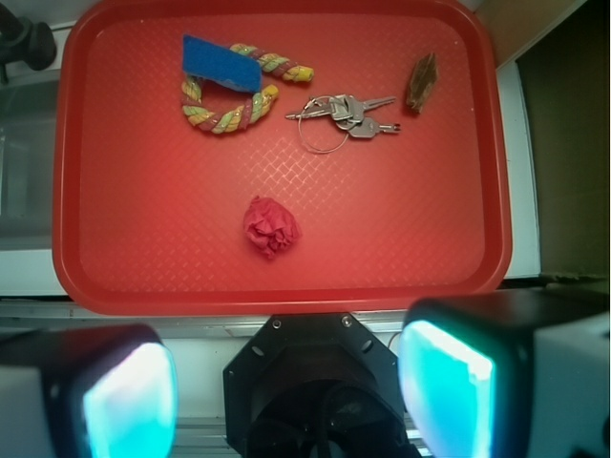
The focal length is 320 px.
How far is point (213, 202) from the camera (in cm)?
28.5
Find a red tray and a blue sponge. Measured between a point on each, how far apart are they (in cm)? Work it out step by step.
Red tray: pixel (87, 277), depth ≈ 27.9 cm
Blue sponge: pixel (221, 63), depth ≈ 26.0 cm
Offset in the image plane ≈ 22.3 cm
Depth offset = 27.9 - 26.0 = 1.9 cm
Distance = √(offset in the image plane² + depth offset²) = √(22.3² + 1.9²) = 22.4 cm
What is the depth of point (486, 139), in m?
0.291
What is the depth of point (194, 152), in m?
0.287
